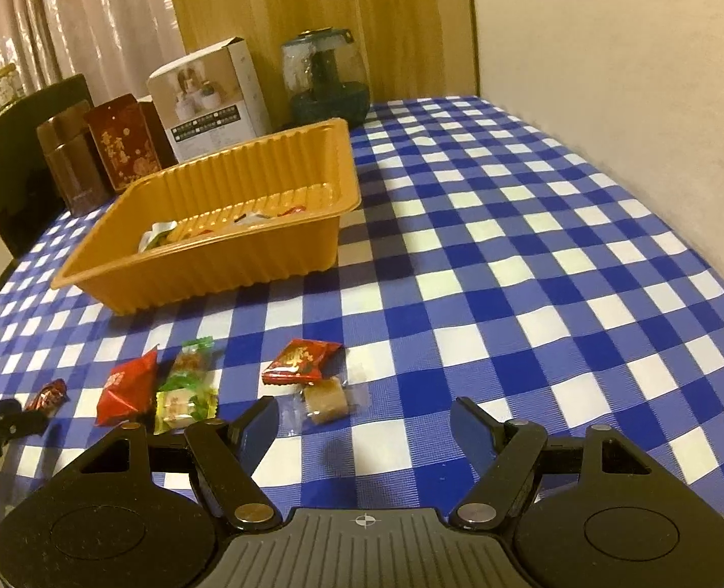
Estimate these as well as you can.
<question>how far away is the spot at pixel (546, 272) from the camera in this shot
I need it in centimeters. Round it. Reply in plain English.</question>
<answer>Roughly 25 cm.</answer>
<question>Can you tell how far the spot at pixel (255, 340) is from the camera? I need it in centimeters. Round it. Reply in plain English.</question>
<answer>I'd estimate 25 cm.</answer>
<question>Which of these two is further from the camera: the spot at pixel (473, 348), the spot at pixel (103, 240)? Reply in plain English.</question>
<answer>the spot at pixel (103, 240)</answer>
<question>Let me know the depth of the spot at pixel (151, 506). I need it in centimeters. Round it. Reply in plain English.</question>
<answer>Roughly 5 cm from the viewpoint.</answer>
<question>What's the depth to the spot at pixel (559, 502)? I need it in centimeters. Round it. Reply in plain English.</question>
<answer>The camera is 5 cm from the spot at pixel (559, 502).</answer>
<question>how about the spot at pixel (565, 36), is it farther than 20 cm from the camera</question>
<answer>yes</answer>
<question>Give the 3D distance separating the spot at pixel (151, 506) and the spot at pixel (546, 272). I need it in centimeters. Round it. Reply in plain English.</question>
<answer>I get 27 cm.</answer>
